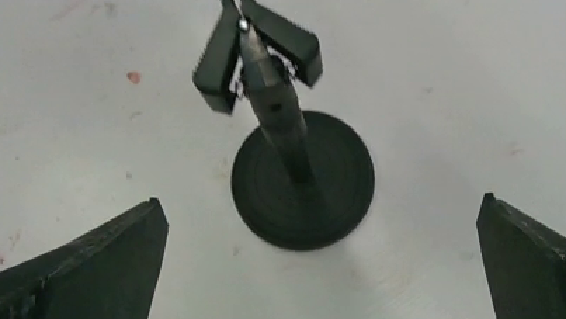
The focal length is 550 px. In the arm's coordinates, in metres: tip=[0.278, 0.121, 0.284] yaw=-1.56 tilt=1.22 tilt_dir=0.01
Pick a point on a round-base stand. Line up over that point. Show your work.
Round-base stand: pixel (306, 215)
Spot straight below the gripper: (341, 293)
Offset right in the image ≈ -0.025 m
Offset up in the image ≈ 0.056 m
Image right, in the arm's axes = (cos(yaw), sin(yaw)) = (cos(-1.56), sin(-1.56)) = (0.011, -1.000)
Image up, in the arm's axes = (-sin(yaw), cos(yaw)) = (1.000, 0.011)
Move = offset right × image right + offset up × image up = -0.025 × (0.011, -1.000) + 0.056 × (1.000, 0.011) = (0.056, 0.026) m
Target = tip + move = (0.278, 0.121) + (0.056, 0.026) = (0.334, 0.147) m
Distance to move = √(0.056² + 0.026²) = 0.062 m
Lined up before the move (within 0.02 m)? 0.062 ≥ 0.02, so no
